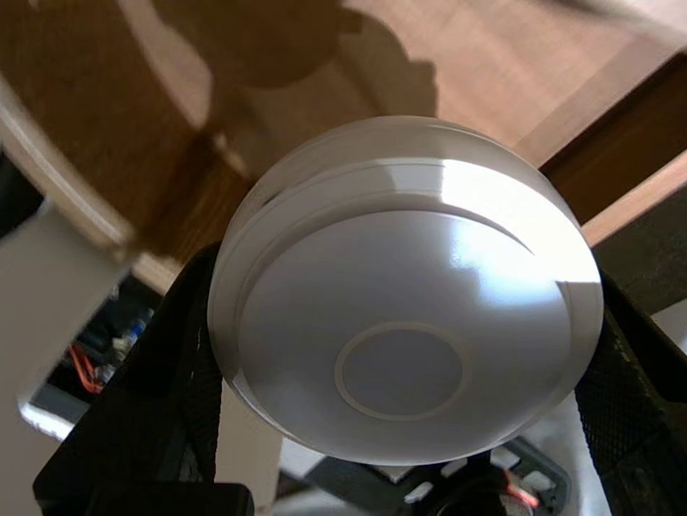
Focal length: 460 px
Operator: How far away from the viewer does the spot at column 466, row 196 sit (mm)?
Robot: 74 mm
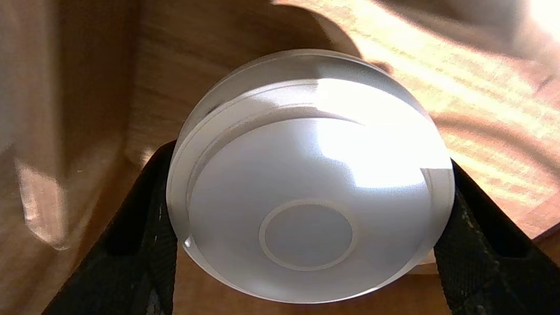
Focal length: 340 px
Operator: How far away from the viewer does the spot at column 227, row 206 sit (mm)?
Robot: 82 mm
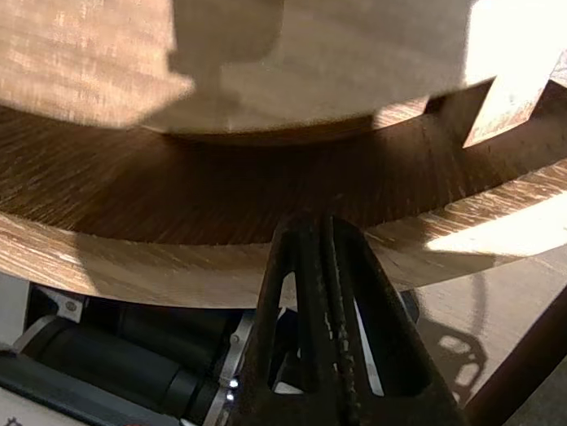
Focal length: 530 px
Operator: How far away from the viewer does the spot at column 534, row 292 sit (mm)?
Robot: 746 mm
